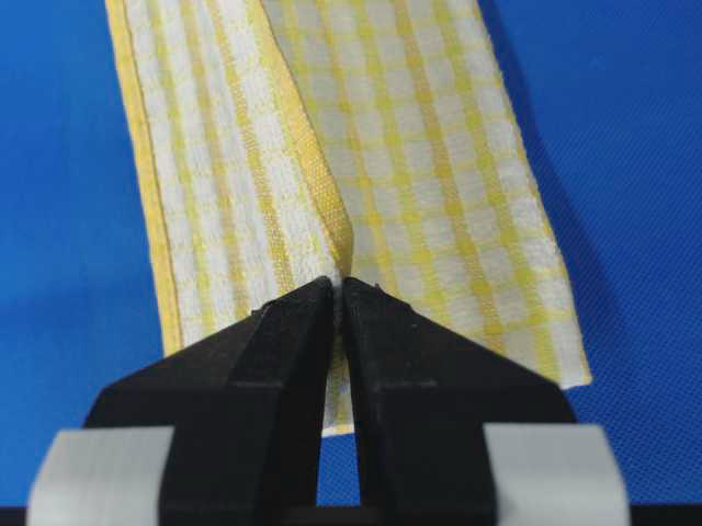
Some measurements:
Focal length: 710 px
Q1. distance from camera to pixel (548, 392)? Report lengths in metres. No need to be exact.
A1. 0.09 m.

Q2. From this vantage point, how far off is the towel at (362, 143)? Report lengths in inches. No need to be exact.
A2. 9 in.

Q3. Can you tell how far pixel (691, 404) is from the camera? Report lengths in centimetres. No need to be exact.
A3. 20 cm.

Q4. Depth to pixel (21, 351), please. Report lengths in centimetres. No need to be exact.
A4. 26 cm.

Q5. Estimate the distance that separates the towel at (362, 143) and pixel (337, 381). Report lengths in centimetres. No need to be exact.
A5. 11 cm.

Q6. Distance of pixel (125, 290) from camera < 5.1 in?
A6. No.

